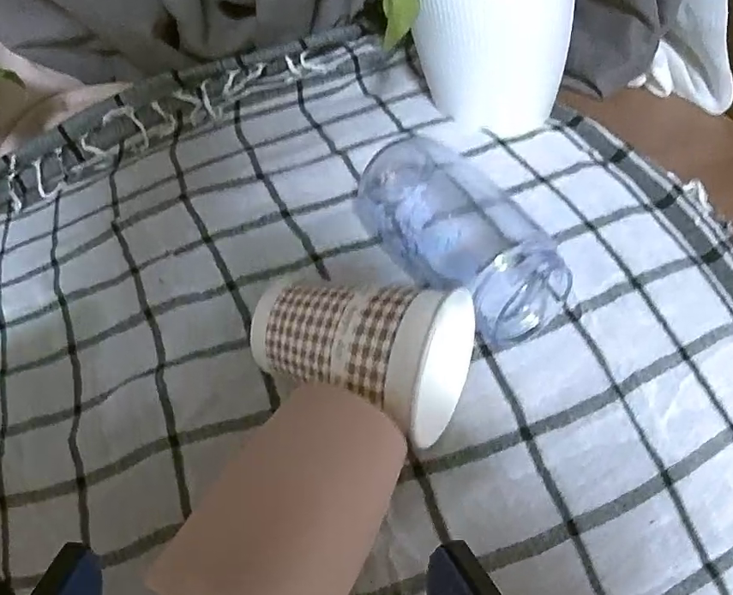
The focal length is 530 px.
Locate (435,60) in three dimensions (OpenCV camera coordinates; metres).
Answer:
(0.063, -0.194, 0.400)

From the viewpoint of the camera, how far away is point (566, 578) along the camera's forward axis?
0.203m

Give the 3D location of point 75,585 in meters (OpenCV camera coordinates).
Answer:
(-0.055, 0.054, 0.078)

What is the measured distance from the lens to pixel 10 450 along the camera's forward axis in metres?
0.268

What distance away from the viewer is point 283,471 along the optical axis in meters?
0.187

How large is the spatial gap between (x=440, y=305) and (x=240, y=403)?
12.6 cm

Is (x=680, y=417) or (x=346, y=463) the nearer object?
(x=346, y=463)

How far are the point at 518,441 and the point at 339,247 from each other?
0.169m

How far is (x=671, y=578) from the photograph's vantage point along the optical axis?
195 mm

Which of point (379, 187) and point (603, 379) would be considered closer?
point (603, 379)

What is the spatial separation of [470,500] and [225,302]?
0.192 m

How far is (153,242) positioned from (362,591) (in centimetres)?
28.9

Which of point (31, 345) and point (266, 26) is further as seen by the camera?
point (266, 26)

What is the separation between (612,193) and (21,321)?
0.458 meters

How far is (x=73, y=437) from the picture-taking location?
0.271 meters

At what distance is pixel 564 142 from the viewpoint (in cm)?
40.6

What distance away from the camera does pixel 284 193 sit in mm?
391

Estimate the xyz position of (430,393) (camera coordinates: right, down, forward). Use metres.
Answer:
(0.028, 0.040, 0.223)

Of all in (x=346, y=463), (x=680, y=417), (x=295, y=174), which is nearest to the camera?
(x=346, y=463)

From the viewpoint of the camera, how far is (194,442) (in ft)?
0.865

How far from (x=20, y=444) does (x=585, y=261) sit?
37.9 cm

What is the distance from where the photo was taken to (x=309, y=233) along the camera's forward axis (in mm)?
360

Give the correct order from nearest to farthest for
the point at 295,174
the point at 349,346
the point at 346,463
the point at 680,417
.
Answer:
the point at 346,463
the point at 349,346
the point at 680,417
the point at 295,174
